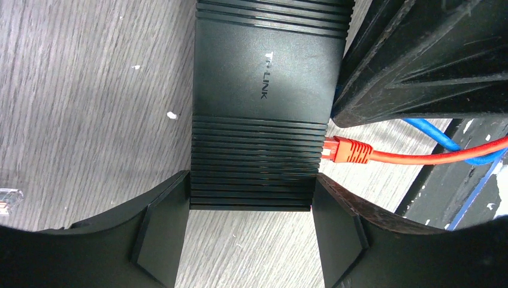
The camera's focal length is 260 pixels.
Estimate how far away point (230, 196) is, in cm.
13.1
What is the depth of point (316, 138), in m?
0.127
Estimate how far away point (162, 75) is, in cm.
13.2
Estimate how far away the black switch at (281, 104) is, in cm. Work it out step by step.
Actual size ≈ 6.4 cm
Opposite edges: (193, 102), (331, 106)
Size in the image = √((331 − 193)² + (106 − 102)²) = 138 px
Depth = focal length × actual size ÷ size in the image = 260 × 6.4 ÷ 138 = 12.1 cm
